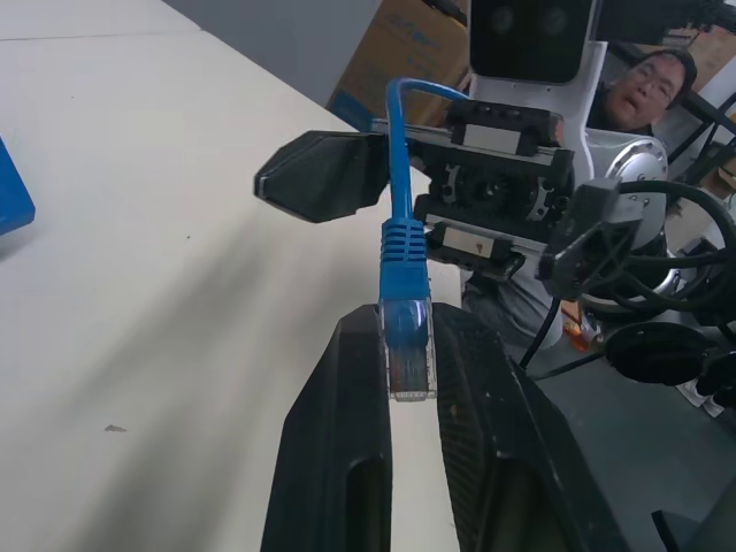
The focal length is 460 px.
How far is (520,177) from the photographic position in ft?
0.537

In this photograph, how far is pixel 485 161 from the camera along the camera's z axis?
0.547 ft

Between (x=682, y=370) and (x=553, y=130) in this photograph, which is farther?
(x=682, y=370)

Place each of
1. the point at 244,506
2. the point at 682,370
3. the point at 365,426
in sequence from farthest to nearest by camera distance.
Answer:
the point at 682,370 > the point at 244,506 > the point at 365,426

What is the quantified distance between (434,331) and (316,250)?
0.266 m

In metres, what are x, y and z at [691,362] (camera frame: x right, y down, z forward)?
(0.208, 0.055, 0.287)

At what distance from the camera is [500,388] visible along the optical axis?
6.7 centimetres

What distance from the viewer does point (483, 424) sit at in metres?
0.062

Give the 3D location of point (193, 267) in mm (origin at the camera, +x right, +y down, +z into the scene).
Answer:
(-103, -6, 268)

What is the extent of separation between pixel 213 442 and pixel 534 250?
0.154m

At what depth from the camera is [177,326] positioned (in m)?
0.231

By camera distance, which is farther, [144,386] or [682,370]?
[682,370]

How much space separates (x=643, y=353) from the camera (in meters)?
0.300

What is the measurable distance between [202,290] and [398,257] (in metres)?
0.184

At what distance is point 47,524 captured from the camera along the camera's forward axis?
0.470 ft

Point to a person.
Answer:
(645, 85)

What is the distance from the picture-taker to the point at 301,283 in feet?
1.028

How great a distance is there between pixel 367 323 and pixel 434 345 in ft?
0.050
